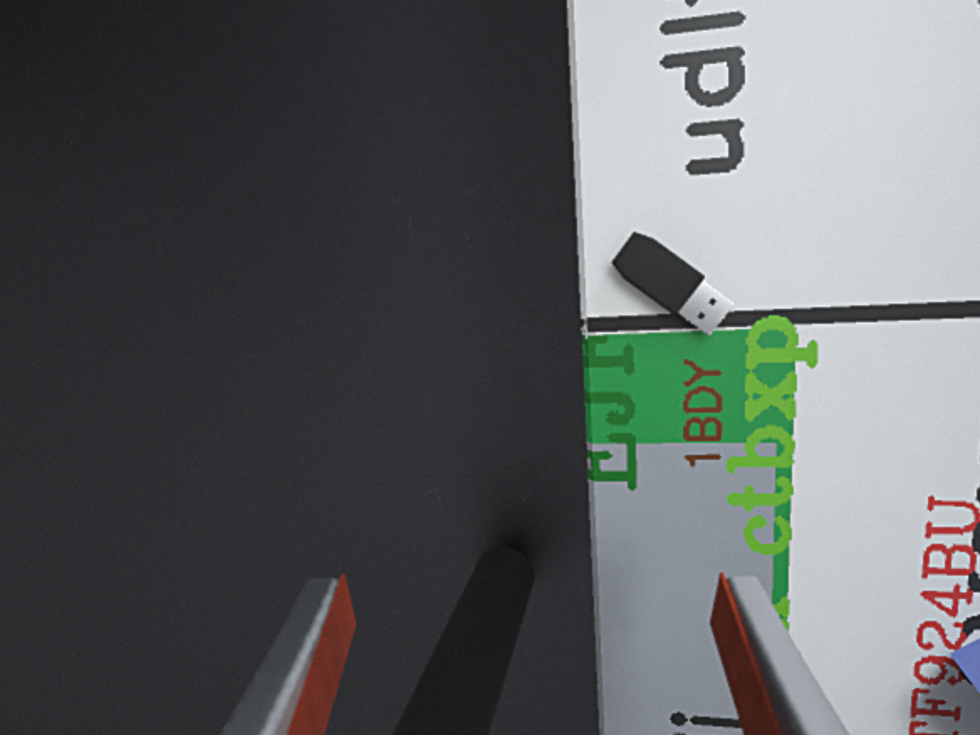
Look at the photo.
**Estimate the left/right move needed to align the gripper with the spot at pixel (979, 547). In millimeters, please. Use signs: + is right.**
141

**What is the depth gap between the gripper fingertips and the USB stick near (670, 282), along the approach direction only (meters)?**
0.089

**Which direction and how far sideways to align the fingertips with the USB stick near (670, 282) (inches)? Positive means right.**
1.6

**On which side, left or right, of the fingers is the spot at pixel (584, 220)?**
right

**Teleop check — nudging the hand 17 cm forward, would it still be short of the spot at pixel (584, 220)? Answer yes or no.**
No

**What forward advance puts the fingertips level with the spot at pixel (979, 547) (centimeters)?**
5.7

